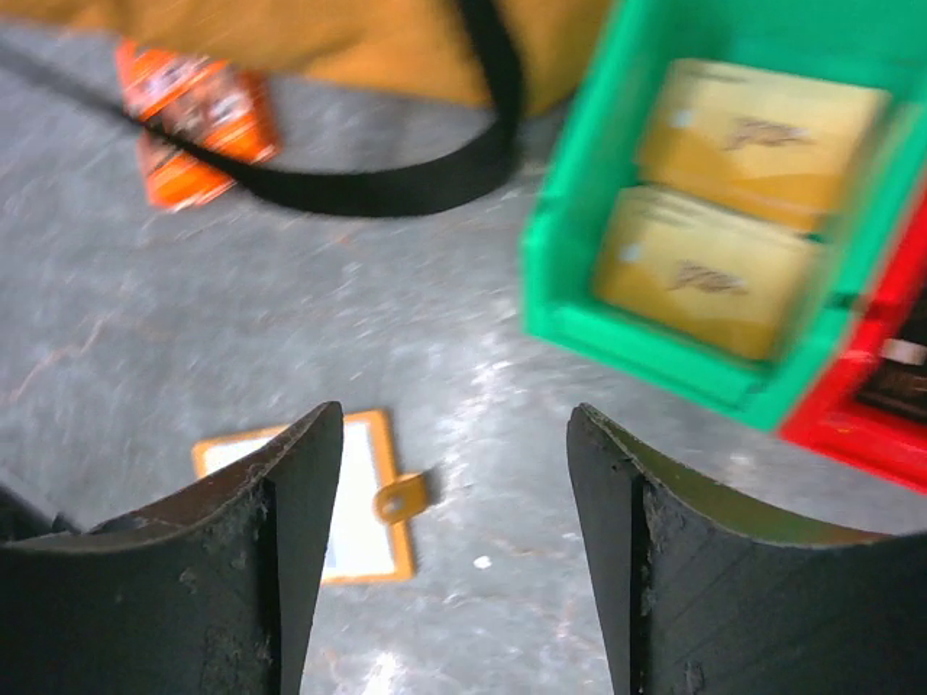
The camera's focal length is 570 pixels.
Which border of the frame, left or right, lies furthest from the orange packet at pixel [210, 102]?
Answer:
right
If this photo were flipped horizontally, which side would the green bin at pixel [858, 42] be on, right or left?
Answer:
left
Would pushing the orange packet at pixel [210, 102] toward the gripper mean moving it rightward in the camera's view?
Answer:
yes
